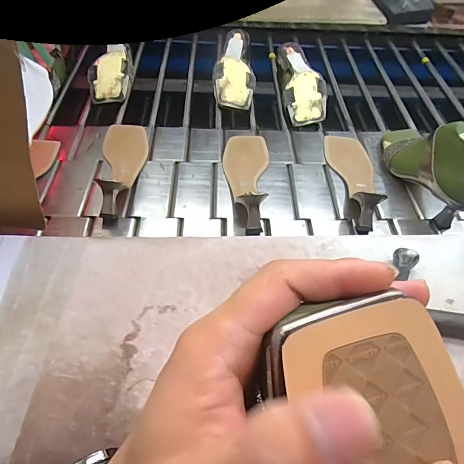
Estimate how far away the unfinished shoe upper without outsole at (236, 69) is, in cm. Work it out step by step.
Endpoints: (235, 29), (235, 109)
Actual size ≈ 16.7 cm
Apparent size = 109 − 29 = 80 px
Focal length ≈ 370 px
Depth = focal length × actual size / apparent size = 370 × 16.7 / 80 = 77.2 cm
